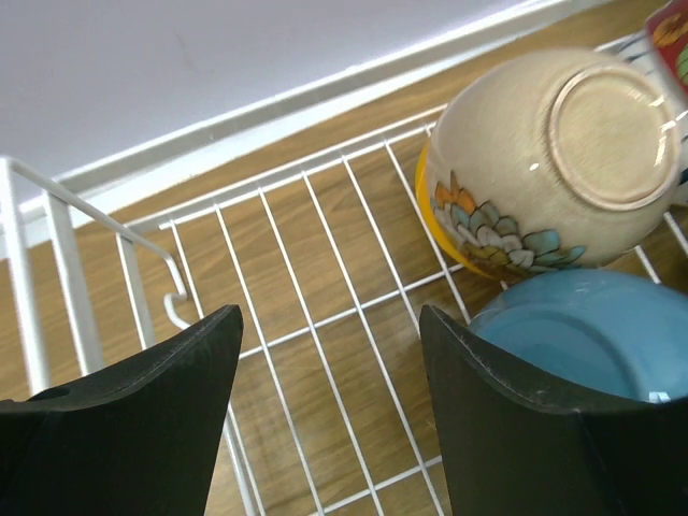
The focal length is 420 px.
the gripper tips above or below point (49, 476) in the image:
above
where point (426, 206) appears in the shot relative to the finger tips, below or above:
above
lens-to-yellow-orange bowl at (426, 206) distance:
0.223 m
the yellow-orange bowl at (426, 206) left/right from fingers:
0.048 m to the right
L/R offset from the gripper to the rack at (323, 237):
0.010 m to the left
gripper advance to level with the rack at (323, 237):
0.114 m
